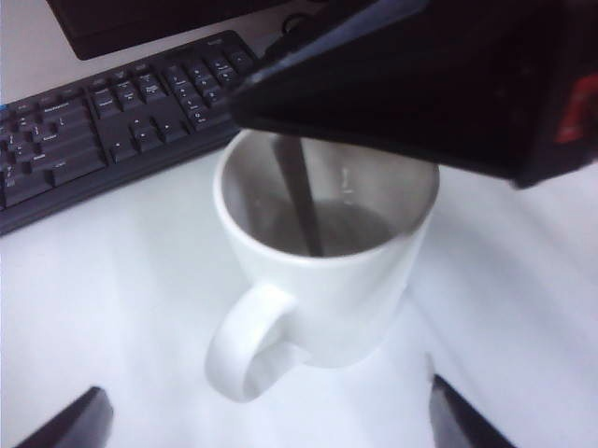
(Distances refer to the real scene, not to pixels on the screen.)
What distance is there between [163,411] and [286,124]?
0.594ft

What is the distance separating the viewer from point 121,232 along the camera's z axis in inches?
11.92

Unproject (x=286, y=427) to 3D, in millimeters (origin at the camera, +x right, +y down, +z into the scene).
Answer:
(-11, 104, 219)

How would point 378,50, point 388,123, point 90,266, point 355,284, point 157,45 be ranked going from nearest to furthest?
point 378,50
point 388,123
point 355,284
point 90,266
point 157,45

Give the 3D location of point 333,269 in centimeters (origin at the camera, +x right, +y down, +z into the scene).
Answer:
(0.8, 1.4, 13.6)

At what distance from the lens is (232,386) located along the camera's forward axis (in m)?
0.15

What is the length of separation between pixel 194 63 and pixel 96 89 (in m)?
0.09

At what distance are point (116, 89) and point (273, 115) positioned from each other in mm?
303

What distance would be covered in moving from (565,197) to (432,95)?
0.23m

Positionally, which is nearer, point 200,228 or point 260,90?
point 260,90

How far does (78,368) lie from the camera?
0.24m

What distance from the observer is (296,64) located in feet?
0.36

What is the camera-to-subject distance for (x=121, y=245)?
0.971 ft

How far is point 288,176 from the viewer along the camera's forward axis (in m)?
0.20

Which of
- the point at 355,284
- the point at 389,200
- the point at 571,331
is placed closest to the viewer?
the point at 355,284

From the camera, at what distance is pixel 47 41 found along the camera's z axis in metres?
0.46

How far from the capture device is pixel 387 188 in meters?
0.19

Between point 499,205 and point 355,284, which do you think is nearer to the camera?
point 355,284

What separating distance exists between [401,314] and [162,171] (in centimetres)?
21.4

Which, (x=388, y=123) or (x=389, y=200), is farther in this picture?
(x=389, y=200)

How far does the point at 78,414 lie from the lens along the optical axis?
3.24 inches

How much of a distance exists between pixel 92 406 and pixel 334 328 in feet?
0.35

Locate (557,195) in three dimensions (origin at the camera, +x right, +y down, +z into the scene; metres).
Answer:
(0.176, -0.021, 0.300)
